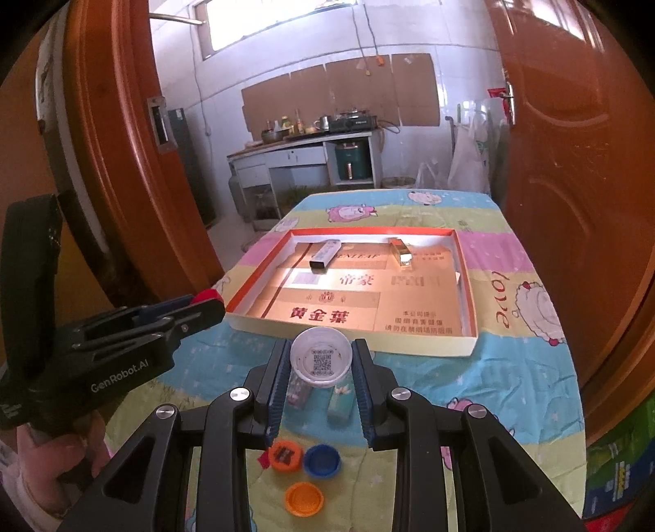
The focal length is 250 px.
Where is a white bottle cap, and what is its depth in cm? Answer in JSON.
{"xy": [321, 353], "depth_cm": 11.4}
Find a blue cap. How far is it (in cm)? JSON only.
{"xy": [321, 460], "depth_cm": 17.3}
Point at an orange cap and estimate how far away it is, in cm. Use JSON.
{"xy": [285, 453], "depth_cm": 17.5}
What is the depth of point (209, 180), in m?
2.685
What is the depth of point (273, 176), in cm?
191.5
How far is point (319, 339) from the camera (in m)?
0.117
